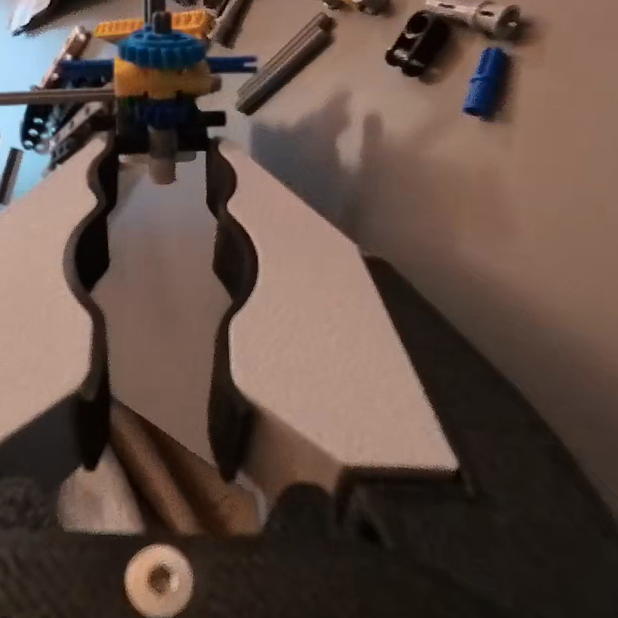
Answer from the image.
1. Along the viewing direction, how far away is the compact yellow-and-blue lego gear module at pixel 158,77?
roughly 12.2cm
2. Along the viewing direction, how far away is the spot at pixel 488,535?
roughly 6.9cm
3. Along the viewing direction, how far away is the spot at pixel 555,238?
roughly 12.8cm
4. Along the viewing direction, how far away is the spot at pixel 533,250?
roughly 13.1cm
